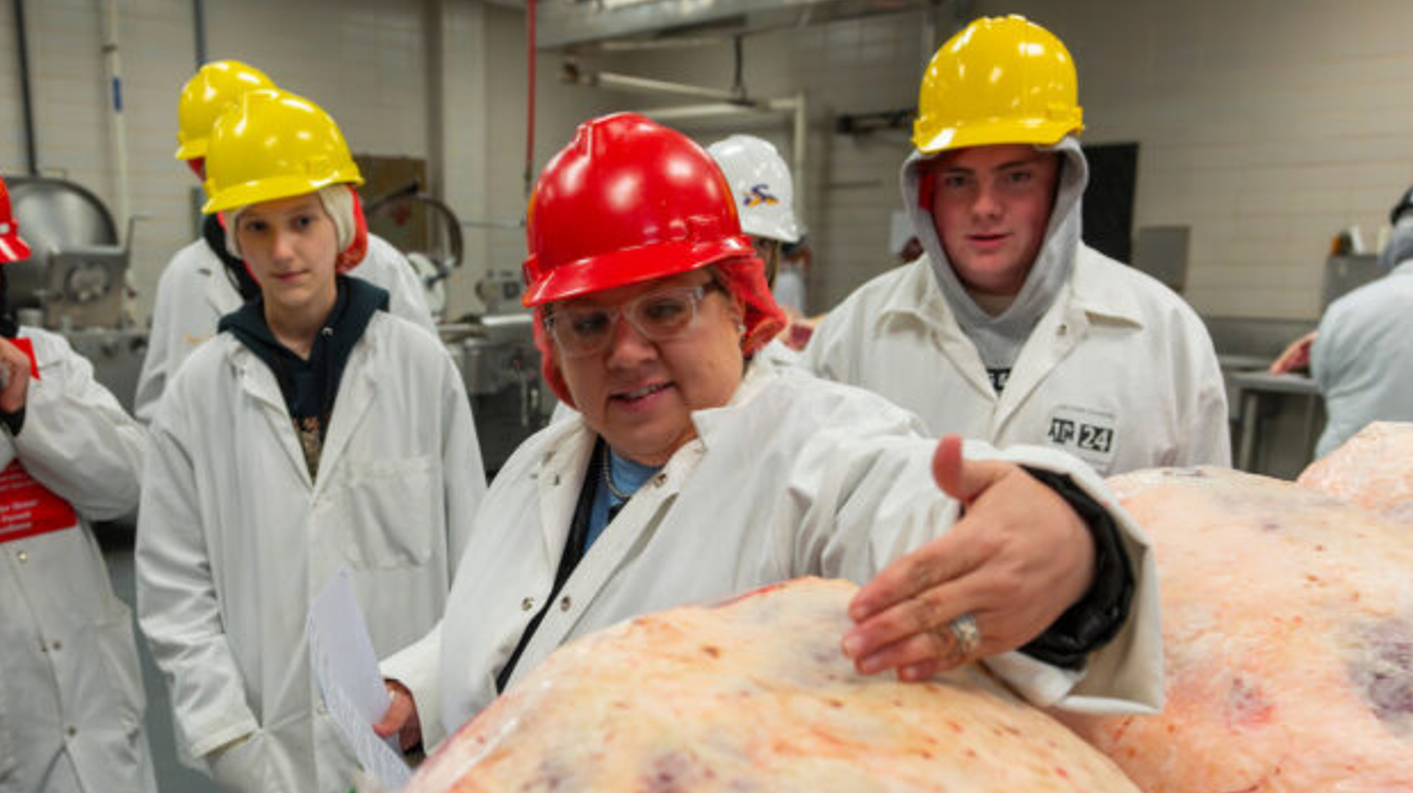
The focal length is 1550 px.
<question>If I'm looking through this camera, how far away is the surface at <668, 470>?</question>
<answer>1.480 m</answer>
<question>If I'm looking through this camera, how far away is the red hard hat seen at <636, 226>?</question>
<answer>1.385 m</answer>
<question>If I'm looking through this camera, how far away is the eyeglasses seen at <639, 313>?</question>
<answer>1.437 m</answer>
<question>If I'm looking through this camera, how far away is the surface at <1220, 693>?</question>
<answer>1.198 m</answer>
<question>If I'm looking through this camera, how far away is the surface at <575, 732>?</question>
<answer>1.018 m</answer>
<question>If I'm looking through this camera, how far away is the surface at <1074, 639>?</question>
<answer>1.116 m</answer>
